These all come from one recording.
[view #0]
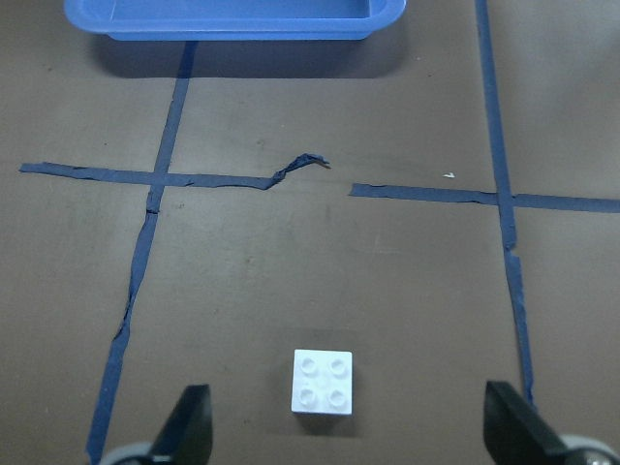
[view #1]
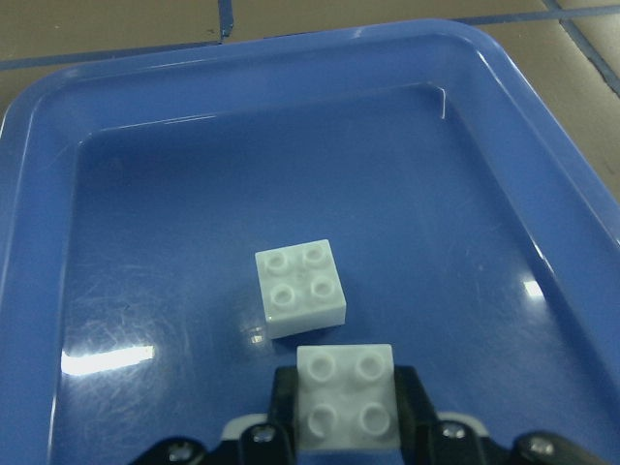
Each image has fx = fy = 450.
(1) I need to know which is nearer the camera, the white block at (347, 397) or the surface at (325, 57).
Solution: white block at (347, 397)
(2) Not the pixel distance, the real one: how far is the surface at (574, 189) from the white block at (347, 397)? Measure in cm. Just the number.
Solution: 13.6
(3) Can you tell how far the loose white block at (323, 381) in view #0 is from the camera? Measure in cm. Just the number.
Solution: 23.8
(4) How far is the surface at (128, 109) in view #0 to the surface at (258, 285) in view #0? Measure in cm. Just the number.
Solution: 17.4
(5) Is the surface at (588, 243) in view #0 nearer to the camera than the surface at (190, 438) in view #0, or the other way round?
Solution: surface at (190, 438) in view #0
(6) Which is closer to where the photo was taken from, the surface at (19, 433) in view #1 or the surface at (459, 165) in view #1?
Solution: surface at (19, 433) in view #1
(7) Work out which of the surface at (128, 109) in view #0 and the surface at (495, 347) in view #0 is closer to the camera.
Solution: surface at (495, 347) in view #0
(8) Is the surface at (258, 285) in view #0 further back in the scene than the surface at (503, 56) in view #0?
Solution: No
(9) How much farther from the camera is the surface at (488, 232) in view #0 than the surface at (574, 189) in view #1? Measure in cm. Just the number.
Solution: 10.0
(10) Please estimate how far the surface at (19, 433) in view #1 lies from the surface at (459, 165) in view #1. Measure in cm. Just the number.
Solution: 22.7
